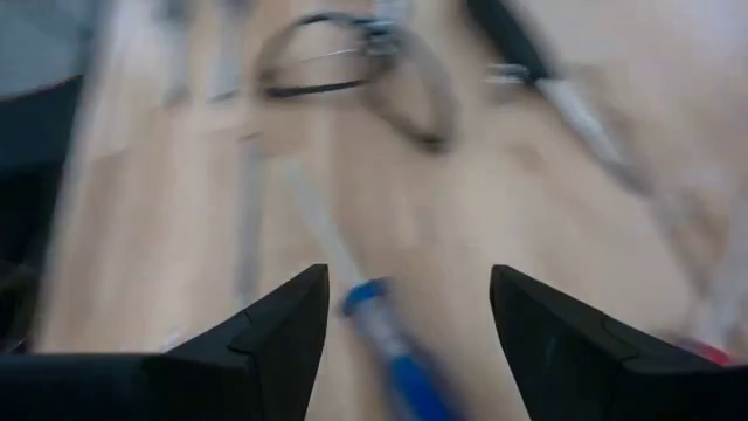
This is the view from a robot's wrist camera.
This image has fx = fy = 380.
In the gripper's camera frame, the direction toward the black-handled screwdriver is up.
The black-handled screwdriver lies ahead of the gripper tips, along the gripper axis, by 17.4 centimetres.
